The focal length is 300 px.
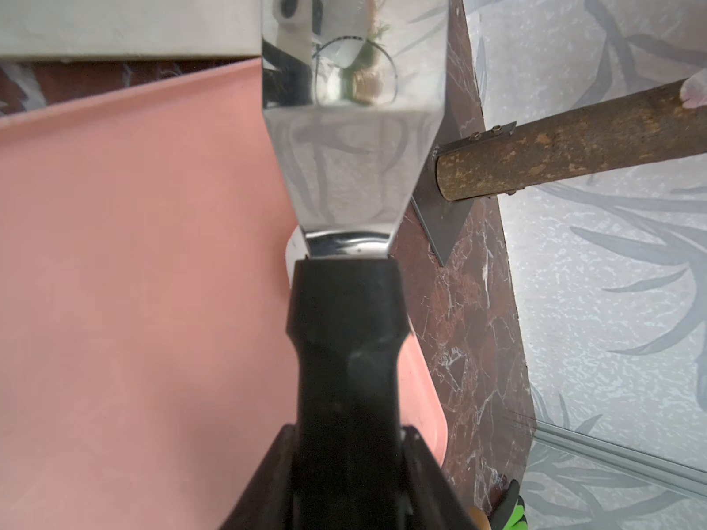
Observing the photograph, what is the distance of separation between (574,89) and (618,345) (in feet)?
1.337

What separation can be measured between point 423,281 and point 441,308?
51mm

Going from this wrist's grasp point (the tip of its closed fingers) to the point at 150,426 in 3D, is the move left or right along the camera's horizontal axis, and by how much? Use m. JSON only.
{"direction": "left", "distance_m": 0.095}

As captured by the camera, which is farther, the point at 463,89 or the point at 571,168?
the point at 463,89

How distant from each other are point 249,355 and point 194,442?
1.86 inches

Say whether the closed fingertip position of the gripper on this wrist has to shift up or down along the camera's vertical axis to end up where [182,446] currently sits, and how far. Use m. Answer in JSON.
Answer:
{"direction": "down", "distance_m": 0.035}

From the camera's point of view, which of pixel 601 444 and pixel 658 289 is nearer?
pixel 658 289

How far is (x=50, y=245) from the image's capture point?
114 millimetres

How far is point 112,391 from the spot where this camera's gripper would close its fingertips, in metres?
0.110

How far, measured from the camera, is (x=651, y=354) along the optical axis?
1.667ft

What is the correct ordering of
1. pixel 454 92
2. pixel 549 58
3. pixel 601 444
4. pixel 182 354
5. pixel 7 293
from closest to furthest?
pixel 7 293, pixel 182 354, pixel 454 92, pixel 549 58, pixel 601 444

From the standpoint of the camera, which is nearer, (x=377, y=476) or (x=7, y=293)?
(x=377, y=476)

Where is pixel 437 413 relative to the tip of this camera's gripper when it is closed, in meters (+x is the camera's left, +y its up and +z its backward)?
(-0.093, -0.100, -0.230)

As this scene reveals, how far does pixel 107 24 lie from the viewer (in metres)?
0.127

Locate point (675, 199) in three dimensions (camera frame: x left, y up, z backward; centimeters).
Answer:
(-42.1, 7.9, -40.1)

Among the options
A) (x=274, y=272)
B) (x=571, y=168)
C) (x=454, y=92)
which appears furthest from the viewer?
(x=454, y=92)

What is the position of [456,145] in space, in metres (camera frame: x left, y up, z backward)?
(-0.108, 0.117, -0.317)

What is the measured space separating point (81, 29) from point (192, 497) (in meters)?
0.207

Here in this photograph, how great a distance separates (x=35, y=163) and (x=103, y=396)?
0.091 m

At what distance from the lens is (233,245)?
16.8 centimetres

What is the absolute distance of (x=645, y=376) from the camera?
1.737 ft

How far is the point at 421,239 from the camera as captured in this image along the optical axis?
0.320 meters

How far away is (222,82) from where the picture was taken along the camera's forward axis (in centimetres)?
15.6

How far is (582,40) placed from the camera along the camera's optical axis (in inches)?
14.86

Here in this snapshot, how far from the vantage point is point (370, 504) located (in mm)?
68

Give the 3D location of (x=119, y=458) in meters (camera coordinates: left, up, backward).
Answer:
(0.105, -0.081, -0.130)

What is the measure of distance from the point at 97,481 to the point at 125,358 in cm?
4.8
